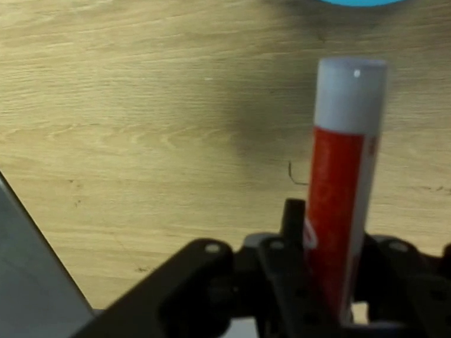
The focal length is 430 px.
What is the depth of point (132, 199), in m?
0.41
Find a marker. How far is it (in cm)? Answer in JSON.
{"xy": [341, 169], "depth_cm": 11.9}
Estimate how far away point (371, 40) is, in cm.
27.1
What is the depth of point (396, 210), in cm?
37.2
